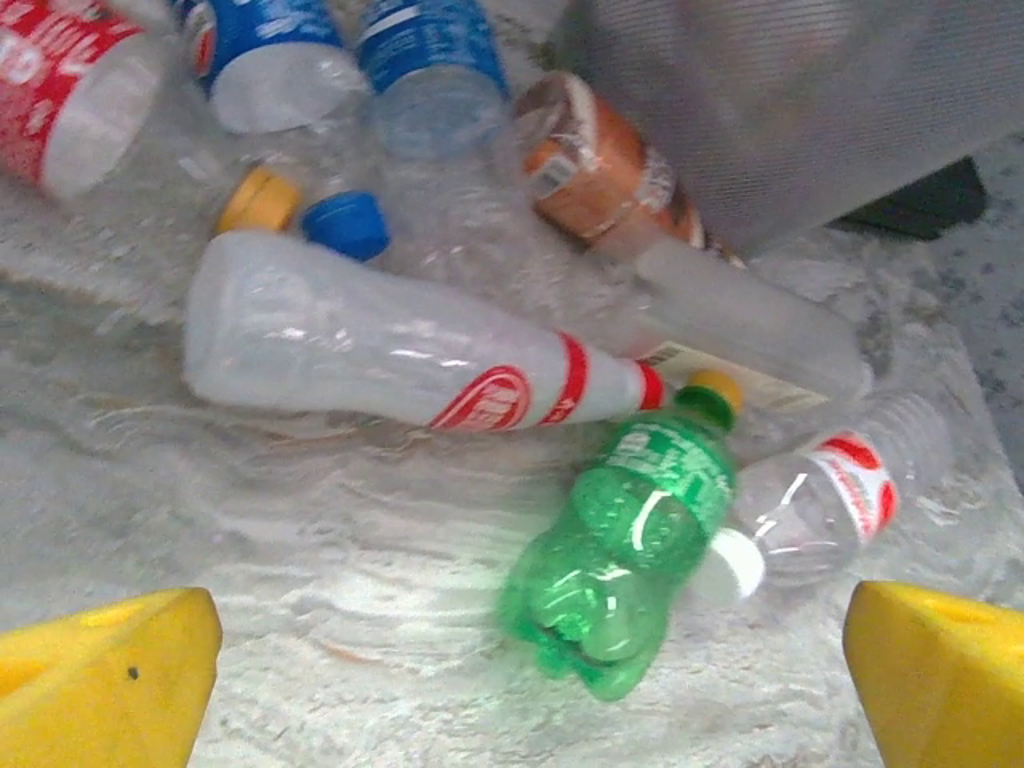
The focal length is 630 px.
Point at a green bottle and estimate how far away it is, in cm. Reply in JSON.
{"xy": [588, 592], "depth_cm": 22.0}
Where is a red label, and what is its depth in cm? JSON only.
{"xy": [496, 400], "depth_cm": 23.1}
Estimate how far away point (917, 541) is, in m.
0.436
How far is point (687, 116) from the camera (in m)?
0.311
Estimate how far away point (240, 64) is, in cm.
21.7
